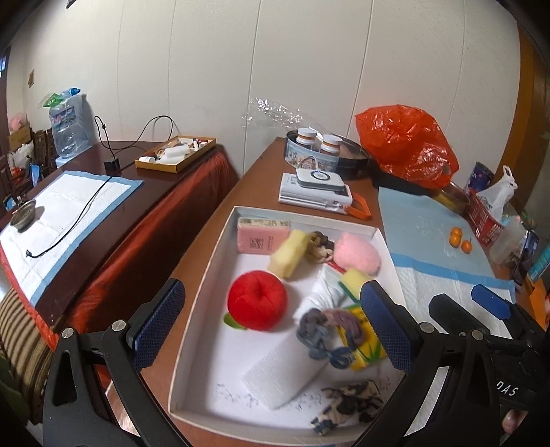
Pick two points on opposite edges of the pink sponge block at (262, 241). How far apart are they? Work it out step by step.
Actual size ≈ 5.3 cm
Endpoints: (261, 254), (264, 219)
Apparent size = √((264 - 261)² + (254 - 219)²) = 35 px
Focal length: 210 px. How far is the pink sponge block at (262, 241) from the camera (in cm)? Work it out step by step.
Distance = focal length · actual size / apparent size = 210 · 5.3 / 35 = 31.8 cm
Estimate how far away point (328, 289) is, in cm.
24.6
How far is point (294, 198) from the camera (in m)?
0.414
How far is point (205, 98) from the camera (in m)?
0.731
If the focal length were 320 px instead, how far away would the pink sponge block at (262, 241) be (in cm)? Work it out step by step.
Distance = focal length · actual size / apparent size = 320 · 5.3 / 35 = 48.5 cm
